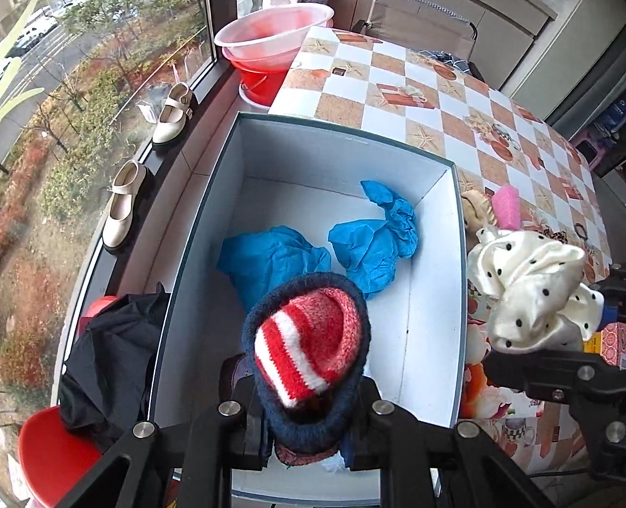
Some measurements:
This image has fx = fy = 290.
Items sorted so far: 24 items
i need the depth for the box @ (432, 263)
Answer in mm. Roughly is fine. Format: JSON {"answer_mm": 250}
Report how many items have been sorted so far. So far, 24 items have been sorted.
Is pixel (517, 419) more distant from the camera than 500 millimetres? Format: JSON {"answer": false}
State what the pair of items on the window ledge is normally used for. Wearing on the feet
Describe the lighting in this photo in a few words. Bright daylight from the window
i need the depth for pixel (326, 223)
Answer in mm. Roughly is fine. Format: JSON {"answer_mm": 298}
Which is farther from the spot the photo was taken from, pixel (217, 276) or pixel (66, 321)? Format: JSON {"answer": "pixel (66, 321)"}
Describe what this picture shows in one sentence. A gripper holds a red and white striped knitted item with a dark fuzzy edge over a large open box containing crumpled blue material, between a window and a table with a checkered cloth.
